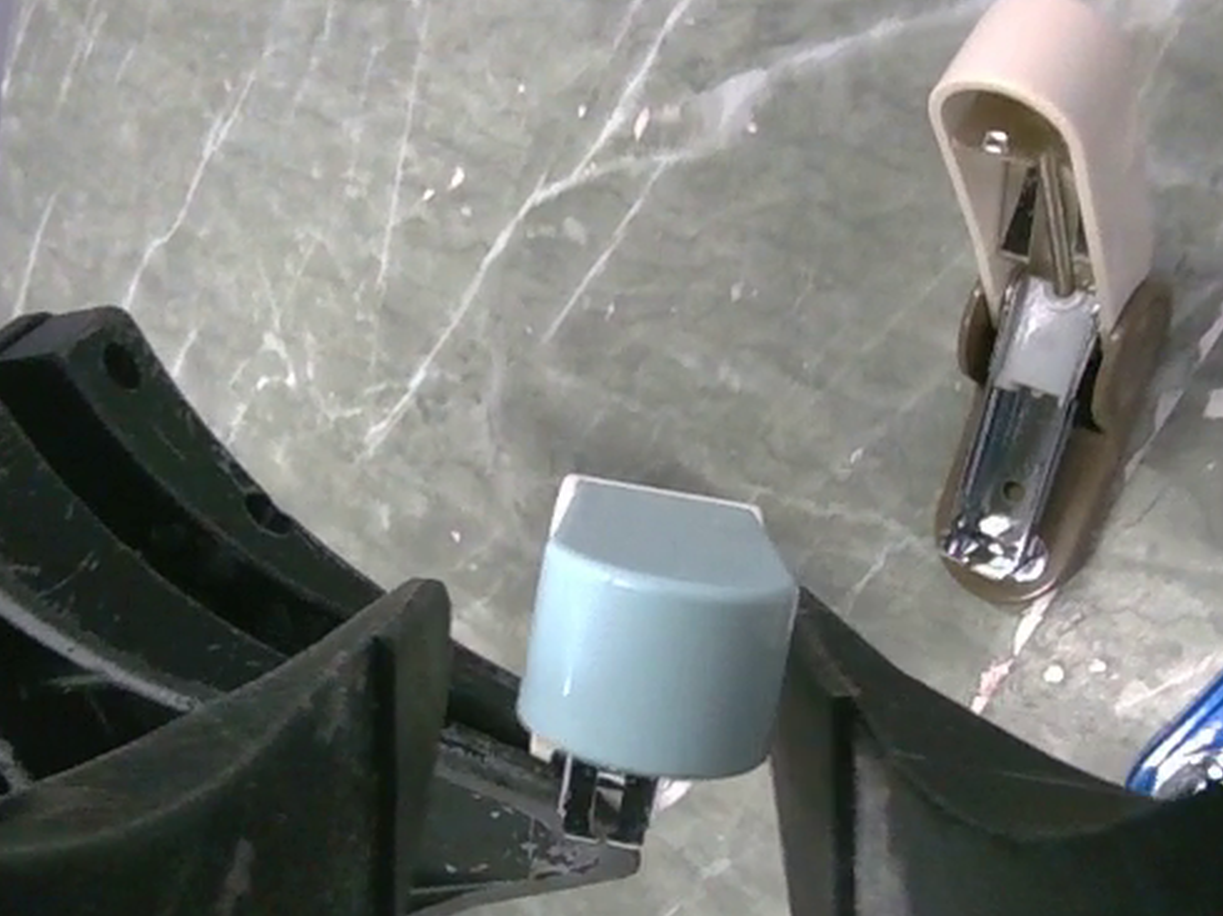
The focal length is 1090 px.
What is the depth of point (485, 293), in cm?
30.0
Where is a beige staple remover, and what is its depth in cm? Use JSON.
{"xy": [1034, 116], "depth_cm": 13.5}
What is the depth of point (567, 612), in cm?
12.4
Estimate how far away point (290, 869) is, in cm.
8.4
